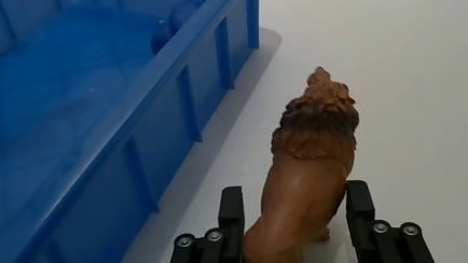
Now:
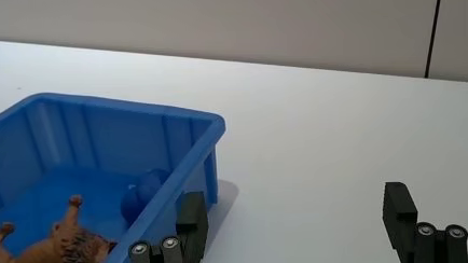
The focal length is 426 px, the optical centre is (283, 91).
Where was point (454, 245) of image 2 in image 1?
on the gripper
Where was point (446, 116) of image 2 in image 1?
out of view
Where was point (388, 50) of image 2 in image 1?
out of view
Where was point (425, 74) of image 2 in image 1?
out of view
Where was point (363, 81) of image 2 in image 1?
out of view
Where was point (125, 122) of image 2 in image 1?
out of view
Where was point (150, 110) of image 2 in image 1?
out of view
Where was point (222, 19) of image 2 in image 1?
out of view
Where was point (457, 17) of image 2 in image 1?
out of view
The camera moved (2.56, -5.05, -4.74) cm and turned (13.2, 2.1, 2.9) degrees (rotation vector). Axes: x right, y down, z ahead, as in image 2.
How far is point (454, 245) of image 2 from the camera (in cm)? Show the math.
In image 1: it moves with the camera, so can't triangulate
Depth ~ 13.6 cm
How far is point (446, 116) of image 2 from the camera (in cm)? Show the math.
In image 1: out of view, so can't triangulate
Depth ~ 48.0 cm
